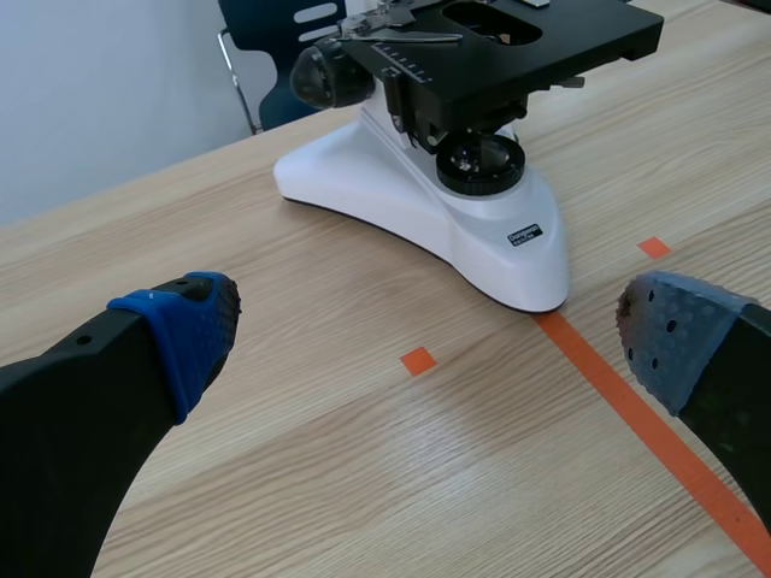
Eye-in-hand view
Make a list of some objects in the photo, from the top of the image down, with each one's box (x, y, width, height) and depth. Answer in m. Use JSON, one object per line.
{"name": "white and black microscope", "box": [275, 0, 389, 312], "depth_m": 0.371}
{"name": "orange tape square", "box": [638, 237, 33, 22], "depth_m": 0.380}
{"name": "orange tape strip", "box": [536, 313, 235, 264], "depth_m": 0.253}
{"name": "orange tape square", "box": [401, 347, 36, 30], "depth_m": 0.340}

